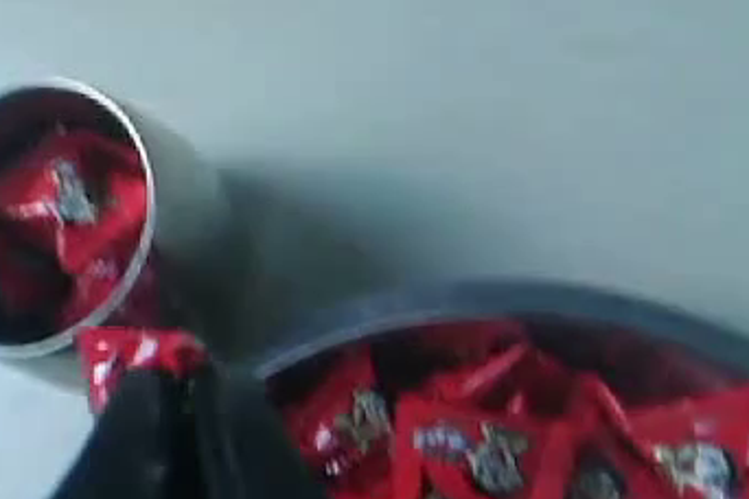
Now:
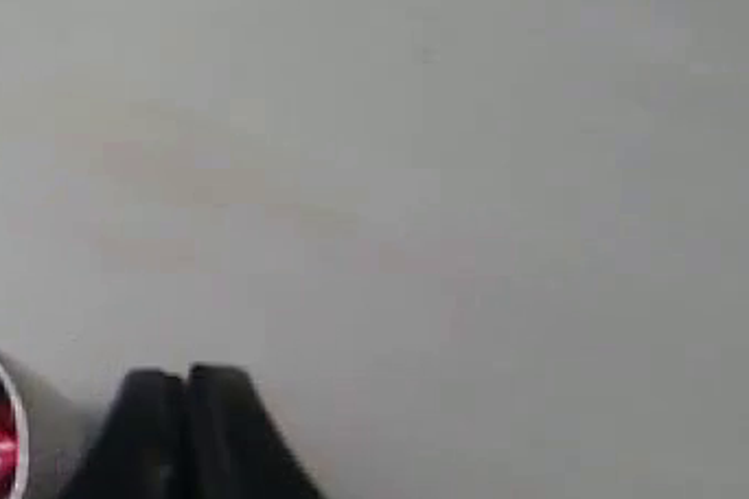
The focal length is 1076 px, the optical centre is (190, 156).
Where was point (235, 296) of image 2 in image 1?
[346, 33]
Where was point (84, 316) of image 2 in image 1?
[205, 80]
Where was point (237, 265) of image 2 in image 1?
[344, 4]
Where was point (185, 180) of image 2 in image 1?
out of view
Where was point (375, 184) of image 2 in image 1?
out of view
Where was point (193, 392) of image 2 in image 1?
on the gripper
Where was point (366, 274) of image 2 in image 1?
out of view
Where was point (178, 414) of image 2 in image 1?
on the gripper
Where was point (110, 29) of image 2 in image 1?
out of view
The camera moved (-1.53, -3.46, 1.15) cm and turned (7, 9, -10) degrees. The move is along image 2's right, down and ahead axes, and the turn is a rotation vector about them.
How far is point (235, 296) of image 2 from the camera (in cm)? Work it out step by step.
Same point in image 1: (346, 33)
Lens distortion: small
With the camera's turn undone = (346, 33) rotated by (-7, -9, 10) degrees = (183, 179)
Parallax in y = 179 - 296 = -117 px
Pixels from centre = 179 - 156 = 23 px
Depth = (focal length × move down - pixels from centre × move ahead) / parallax = (1076 × (-3.46) - 23 × 1.15) / (-117) = (-3722.96 - 26.45) / (-117) = -3749.41 / (-117) = 32.0 cm
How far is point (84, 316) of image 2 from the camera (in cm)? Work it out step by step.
Same point in image 1: (205, 80)
Lens distortion: small
With the camera's turn undone = (205, 80) rotated by (-7, -9, 10) degrees = (37, 200)
Parallax in y = 200 - 316 = -116 px
Pixels from centre = 200 - 156 = 44 px
Depth = (focal length × move down - pixels from centre × move ahead) / parallax = (1076 × (-3.46) - 44 × 1.15) / (-116) = (-3722.96 - 50.6) / (-116) = -3773.56 / (-116) = 32.5 cm
